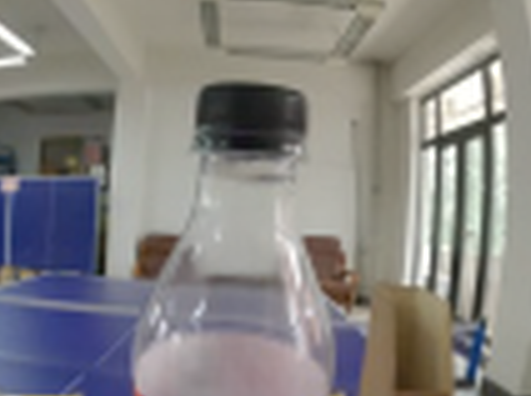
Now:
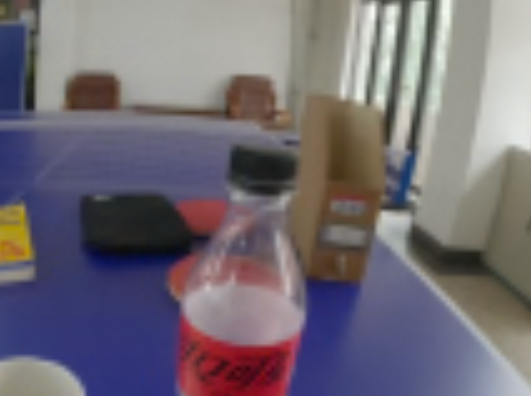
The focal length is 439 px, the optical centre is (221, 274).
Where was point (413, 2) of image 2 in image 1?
[468, 141]
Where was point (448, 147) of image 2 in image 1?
[515, 293]
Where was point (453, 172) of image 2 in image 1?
[521, 317]
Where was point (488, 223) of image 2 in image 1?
out of view
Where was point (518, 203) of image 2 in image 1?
out of view
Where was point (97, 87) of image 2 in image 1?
[168, 249]
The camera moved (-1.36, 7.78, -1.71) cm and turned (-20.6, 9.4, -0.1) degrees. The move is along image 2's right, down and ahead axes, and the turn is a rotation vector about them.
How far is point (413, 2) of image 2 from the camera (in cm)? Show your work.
Same point in image 1: (468, 141)
Lens distortion: too large to triangulate
Depth ≈ 374.9 cm
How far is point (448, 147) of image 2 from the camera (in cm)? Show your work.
Same point in image 1: (515, 293)
Lens distortion: too large to triangulate
Depth ≈ 267.8 cm
